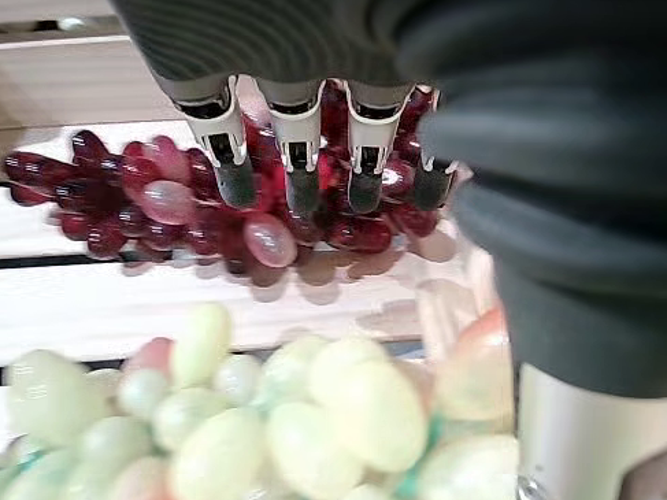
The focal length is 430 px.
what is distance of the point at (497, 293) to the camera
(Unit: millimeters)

Looks like 70 mm.

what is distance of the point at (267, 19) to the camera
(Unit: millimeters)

Looks like 73 mm.

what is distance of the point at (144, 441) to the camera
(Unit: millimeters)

Looks like 151 mm.

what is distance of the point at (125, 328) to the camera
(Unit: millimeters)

Looks like 227 mm.

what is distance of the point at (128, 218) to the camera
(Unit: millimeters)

Looks like 242 mm.

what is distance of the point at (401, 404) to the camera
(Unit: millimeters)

Looks like 121 mm.

